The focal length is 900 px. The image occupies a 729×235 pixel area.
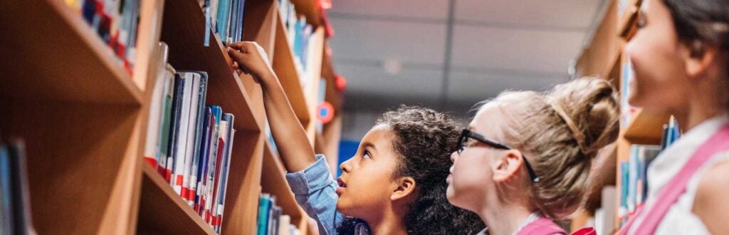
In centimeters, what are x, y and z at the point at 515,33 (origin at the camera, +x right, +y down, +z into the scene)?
(79, -44, 469)

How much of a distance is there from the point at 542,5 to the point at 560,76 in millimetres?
1177

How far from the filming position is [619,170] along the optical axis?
2.99 m

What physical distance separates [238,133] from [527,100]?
920 mm

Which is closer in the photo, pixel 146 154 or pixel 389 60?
pixel 146 154

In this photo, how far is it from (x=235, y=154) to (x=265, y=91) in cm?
29

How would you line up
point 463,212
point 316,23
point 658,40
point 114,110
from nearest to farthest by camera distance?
1. point 658,40
2. point 114,110
3. point 463,212
4. point 316,23

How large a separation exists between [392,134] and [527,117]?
0.63 m

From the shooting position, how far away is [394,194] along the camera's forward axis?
2.20 meters

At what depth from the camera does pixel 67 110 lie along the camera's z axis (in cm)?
140

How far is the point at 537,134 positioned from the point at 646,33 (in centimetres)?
53

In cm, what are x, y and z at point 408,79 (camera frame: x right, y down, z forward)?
(27, -23, 554)

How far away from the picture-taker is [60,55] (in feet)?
4.00

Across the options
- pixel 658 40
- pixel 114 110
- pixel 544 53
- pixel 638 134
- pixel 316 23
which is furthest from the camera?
pixel 544 53

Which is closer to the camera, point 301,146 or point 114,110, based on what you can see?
point 114,110

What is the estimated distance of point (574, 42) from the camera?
189 inches

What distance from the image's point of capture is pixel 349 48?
5066 mm

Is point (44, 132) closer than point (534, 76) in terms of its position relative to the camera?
Yes

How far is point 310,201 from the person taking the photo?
7.54ft

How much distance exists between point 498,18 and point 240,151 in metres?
2.42

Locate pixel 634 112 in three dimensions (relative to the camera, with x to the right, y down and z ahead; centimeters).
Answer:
(84, -1, 281)

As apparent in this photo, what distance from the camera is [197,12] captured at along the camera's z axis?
171 cm

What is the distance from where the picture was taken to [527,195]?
1.71 metres
